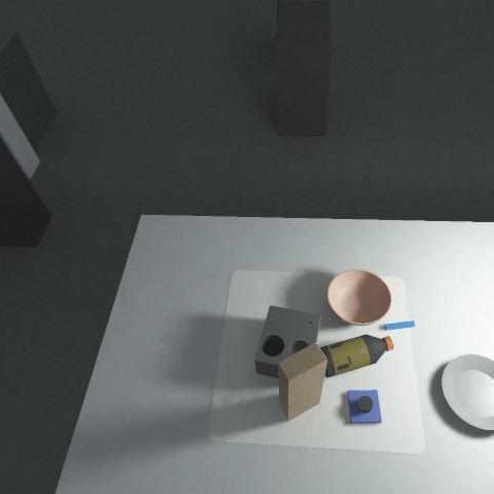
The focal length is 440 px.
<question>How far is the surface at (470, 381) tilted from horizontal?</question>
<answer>0 deg.</answer>
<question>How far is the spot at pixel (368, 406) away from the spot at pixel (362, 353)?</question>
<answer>101mm.</answer>
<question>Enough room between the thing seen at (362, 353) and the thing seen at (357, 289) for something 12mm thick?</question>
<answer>Yes.</answer>
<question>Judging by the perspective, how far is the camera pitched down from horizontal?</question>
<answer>53 deg.</answer>
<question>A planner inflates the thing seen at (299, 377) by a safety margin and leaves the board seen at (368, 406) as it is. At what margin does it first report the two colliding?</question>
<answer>59mm.</answer>
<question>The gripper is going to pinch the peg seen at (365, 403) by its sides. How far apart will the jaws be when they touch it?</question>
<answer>30mm.</answer>
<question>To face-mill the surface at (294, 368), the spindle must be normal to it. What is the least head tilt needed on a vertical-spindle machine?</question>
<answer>0 deg.</answer>
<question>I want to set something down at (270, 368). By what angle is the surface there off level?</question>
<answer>89 deg.</answer>
